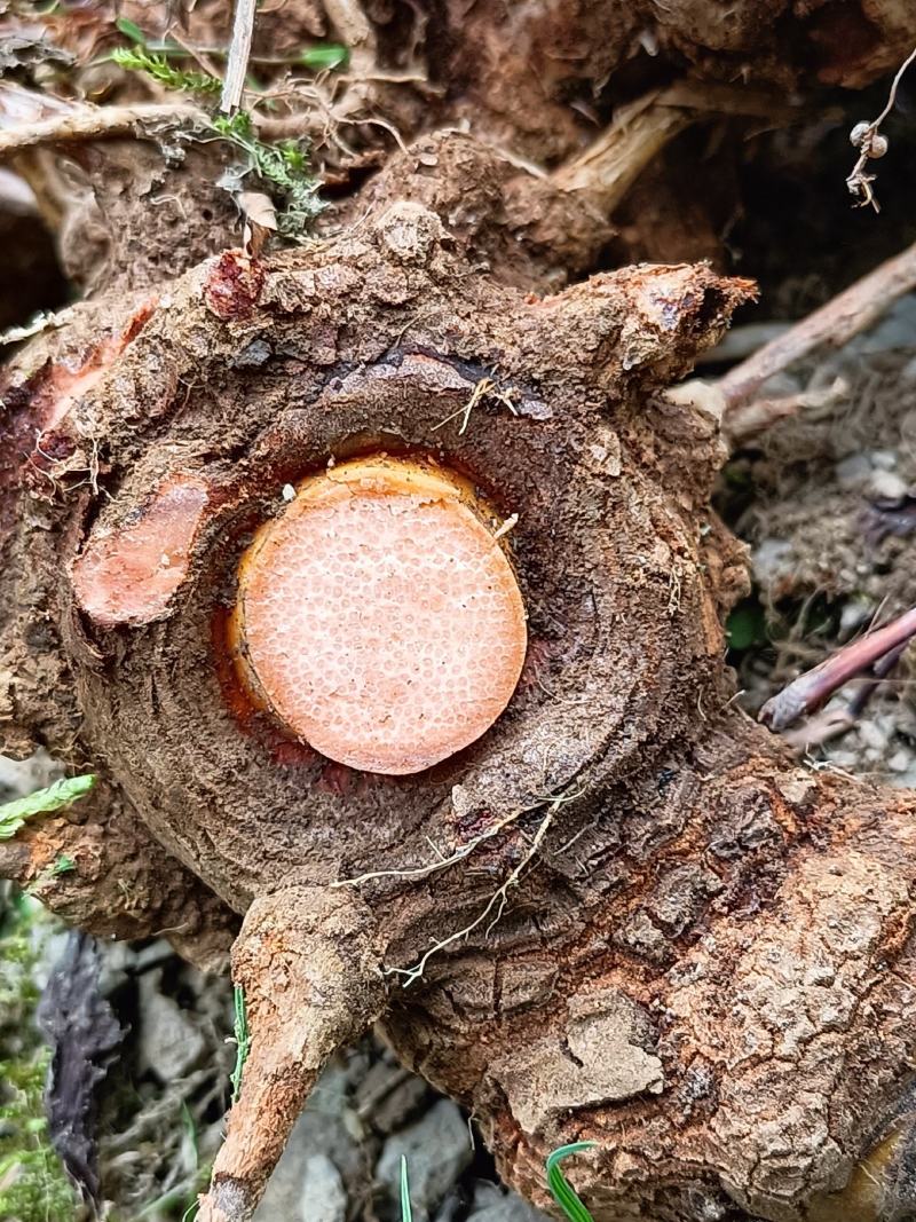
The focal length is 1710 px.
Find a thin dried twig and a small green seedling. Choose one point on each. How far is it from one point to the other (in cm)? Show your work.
Thin dried twig: pixel (655, 133), depth ≈ 13.4 cm
Small green seedling: pixel (239, 1039), depth ≈ 10.8 cm
Offset in the image plane ≈ 7.1 cm
Depth offset = 13.4 - 10.8 = 2.6 cm
Distance = √(offset in the image plane² + depth offset²) = √(7.1² + 2.6²) = 7.6 cm
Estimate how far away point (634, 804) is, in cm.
11.2
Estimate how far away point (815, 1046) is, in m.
0.104
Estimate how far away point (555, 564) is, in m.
0.113
